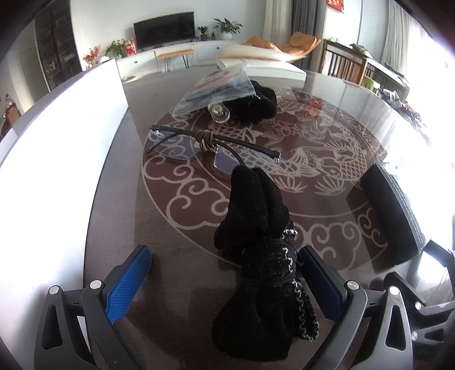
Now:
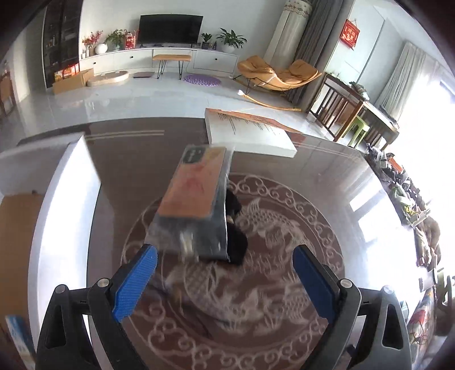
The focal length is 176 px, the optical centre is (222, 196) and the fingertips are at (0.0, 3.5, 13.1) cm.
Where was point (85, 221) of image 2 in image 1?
[112, 124]
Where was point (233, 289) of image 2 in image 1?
[274, 146]
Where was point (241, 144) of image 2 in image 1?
[254, 69]
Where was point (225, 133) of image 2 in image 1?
[238, 64]
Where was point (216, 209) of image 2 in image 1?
[241, 80]
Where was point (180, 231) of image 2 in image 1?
[208, 96]
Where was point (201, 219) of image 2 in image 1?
[227, 83]
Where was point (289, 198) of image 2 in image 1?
[309, 98]
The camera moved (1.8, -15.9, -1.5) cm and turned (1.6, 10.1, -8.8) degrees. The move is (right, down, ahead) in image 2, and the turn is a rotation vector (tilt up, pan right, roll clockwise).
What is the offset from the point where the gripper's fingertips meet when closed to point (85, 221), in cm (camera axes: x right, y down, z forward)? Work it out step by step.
Same point in image 1: (112, 124)
Lens distortion: too large to triangulate
Depth ≈ 17.5 cm
Right of the camera ≈ -17.9 cm
Down from the camera ≈ 3.1 cm
From the fingertips = (right, down, depth) − fingertips = (-17.9, 3.1, 17.5) − (0.0, 3.5, 13.1) = (-17.9, -0.4, 4.4) cm
If I closed now, would that point be between the fingertips? no
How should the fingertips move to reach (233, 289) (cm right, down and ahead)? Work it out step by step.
Same point in image 1: (274, 146)
Lens distortion: too large to triangulate
Depth ≈ 20.0 cm
Right of the camera ≈ 1.3 cm
Down from the camera ≈ 11.7 cm
From the fingertips = (right, down, depth) − fingertips = (1.3, 11.7, 20.0) − (0.0, 3.5, 13.1) = (1.3, 8.2, 6.9) cm
If I closed now, would that point be between the fingertips? no
